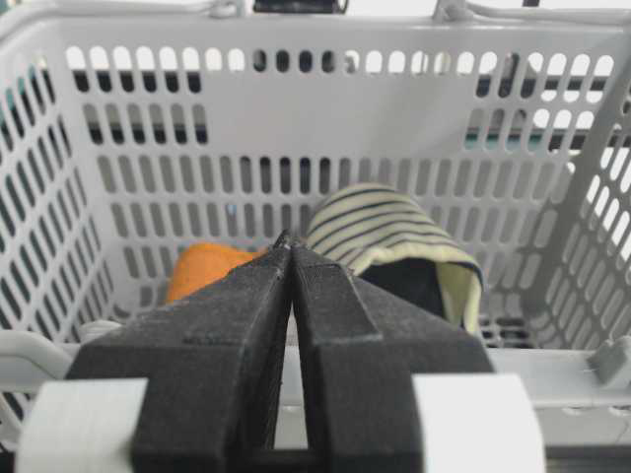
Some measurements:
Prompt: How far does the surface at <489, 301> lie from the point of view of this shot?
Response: Around 58.0 centimeters.

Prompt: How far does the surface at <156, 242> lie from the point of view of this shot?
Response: Around 55.0 centimeters.

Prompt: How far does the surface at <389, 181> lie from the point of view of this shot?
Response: Around 52.0 centimeters.

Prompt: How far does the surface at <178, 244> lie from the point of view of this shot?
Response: Around 55.3 centimeters.

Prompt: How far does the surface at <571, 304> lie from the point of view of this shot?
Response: Around 51.8 centimeters.

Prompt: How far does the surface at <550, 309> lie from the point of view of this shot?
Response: Around 55.1 centimeters.

